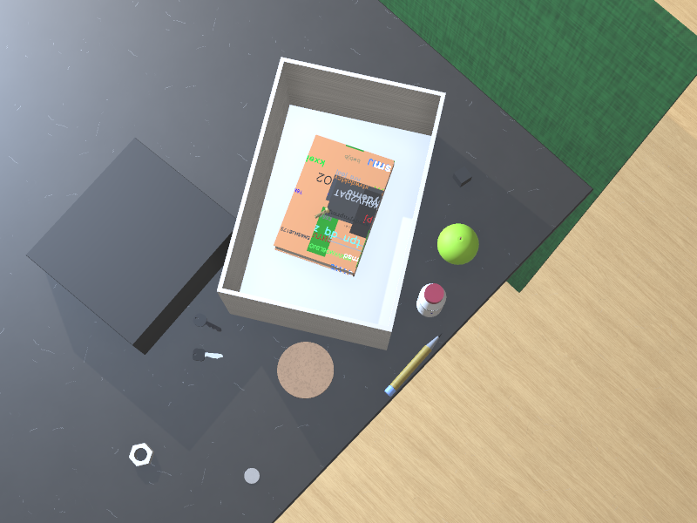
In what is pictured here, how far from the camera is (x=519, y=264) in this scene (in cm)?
161.1

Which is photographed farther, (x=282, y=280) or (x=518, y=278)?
(x=518, y=278)

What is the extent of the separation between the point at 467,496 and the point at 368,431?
0.285 meters

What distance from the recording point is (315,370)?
5.127 feet

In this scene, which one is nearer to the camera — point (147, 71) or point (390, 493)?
point (147, 71)

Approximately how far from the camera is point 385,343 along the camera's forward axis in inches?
59.48

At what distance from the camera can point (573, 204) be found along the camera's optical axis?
5.368 feet

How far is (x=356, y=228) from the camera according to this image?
1.593 m

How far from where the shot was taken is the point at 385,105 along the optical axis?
158.5cm

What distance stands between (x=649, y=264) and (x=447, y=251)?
44.90 inches

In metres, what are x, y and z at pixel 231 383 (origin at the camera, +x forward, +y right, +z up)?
(1.561, -0.186, -0.193)

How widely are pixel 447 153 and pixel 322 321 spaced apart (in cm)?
39.4

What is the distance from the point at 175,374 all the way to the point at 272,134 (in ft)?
1.350

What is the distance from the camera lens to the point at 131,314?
149.0 centimetres

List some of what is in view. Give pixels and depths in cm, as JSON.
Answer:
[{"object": "coin", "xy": [252, 476], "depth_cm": 152.4}, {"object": "marker", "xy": [411, 367], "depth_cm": 155.5}]

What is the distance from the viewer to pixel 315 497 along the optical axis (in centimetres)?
237.8

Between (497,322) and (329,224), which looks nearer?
(329,224)

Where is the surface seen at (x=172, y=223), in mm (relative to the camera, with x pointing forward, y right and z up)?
(1525, -273, 59)
